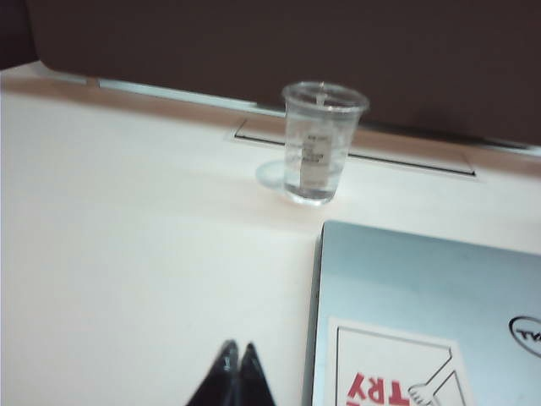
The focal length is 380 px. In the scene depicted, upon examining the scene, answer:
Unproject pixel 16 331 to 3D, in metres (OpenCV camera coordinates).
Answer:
(-0.181, 0.088, 0.266)

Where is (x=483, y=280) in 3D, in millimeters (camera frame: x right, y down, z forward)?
(181, 67, 338)

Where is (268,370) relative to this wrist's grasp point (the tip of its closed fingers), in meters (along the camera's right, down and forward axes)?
(0.003, 0.075, 0.166)

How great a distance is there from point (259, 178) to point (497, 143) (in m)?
0.47

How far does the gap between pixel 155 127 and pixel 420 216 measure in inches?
16.67

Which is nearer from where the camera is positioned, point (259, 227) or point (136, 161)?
point (259, 227)

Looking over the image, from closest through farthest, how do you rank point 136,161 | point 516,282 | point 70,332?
point 70,332, point 516,282, point 136,161

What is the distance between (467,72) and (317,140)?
375mm

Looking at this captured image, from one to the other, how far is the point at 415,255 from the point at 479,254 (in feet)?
0.22

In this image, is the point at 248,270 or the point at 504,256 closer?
the point at 248,270

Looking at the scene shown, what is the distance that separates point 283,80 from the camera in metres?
0.69

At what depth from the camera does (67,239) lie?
355 millimetres

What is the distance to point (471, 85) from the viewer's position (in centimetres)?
63.9

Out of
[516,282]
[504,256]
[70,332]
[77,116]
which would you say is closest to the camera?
[70,332]

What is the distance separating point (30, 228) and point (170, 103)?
426mm

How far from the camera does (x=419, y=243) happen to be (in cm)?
37.7

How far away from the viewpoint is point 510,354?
26.9 centimetres

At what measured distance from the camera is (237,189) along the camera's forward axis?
18.67 inches

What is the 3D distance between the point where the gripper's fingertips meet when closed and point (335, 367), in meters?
0.17

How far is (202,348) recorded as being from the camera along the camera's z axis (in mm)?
270

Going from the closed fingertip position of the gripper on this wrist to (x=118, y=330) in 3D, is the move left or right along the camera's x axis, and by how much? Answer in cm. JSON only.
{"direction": "left", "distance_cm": 10.4}

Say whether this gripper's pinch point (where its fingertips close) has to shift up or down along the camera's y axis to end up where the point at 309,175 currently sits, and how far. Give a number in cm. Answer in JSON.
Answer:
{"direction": "up", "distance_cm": 7.1}

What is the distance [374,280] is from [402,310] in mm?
35

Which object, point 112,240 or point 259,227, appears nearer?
point 112,240

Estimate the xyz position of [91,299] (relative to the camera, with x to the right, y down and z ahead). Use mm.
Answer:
(-143, 74, 297)

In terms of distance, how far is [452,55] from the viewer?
0.62 meters

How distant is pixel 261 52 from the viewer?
0.67 m
